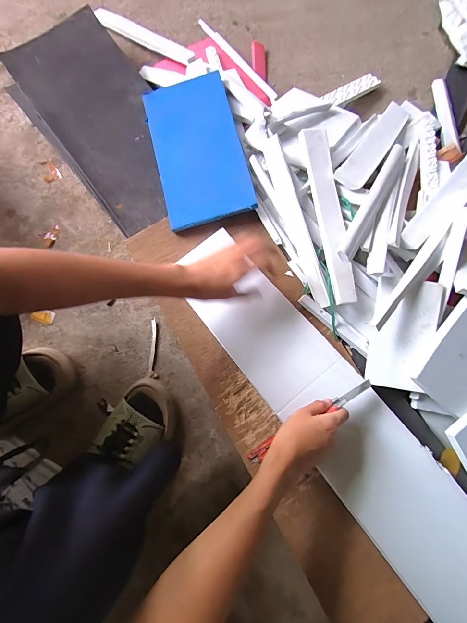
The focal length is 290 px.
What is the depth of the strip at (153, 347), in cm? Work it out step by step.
Edge pixels: (155, 319), (151, 376)
Real span ≈ 10.7 cm
Apparent span = sqrt((155 - 151)^2 + (376 - 319)^2) = 57 px
Distance = focal length * real span / apparent span = 290 * 10.7 / 57 = 54.4 cm
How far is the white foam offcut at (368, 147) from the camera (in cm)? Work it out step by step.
Edge pixels: (405, 110), (343, 186)
Real span ≈ 17.5 cm
Apparent span = sqrt((405 - 343)^2 + (186 - 110)^2) = 98 px
Distance = focal length * real span / apparent span = 290 * 17.5 / 98 = 51.8 cm
